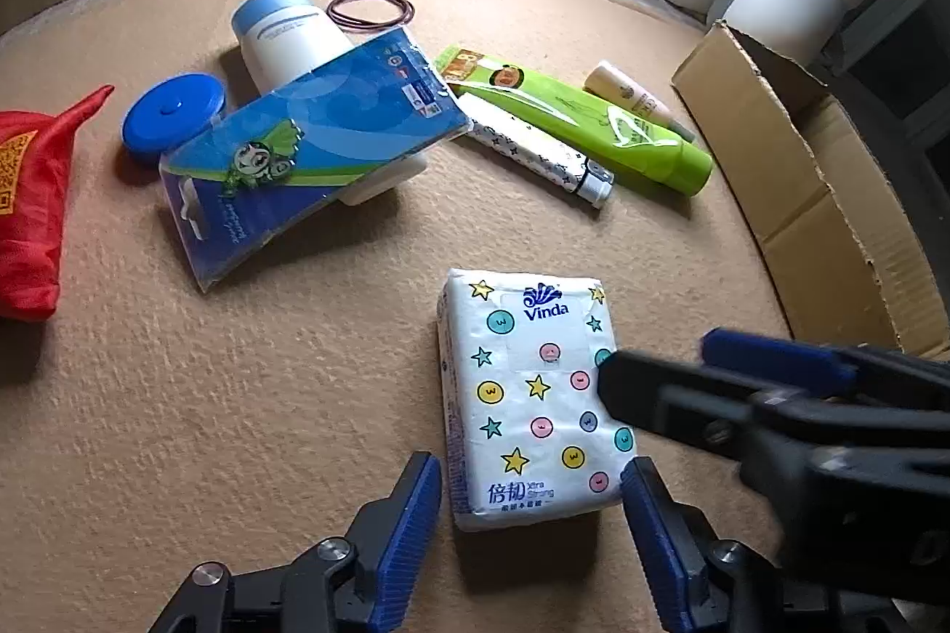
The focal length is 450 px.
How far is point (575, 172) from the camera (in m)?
0.190
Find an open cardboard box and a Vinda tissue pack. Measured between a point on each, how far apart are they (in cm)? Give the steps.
Open cardboard box: at (813, 198), depth ≈ 19.8 cm
Vinda tissue pack: at (537, 402), depth ≈ 12.6 cm
Gap in the image plane ≈ 17.9 cm
Depth gap = 19.8 - 12.6 = 7.2 cm
Straight-line distance = √(gap in the image plane² + depth gap²) = √(17.9² + 7.2²) = 19.3 cm
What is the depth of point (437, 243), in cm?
16.3
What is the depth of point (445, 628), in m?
0.117
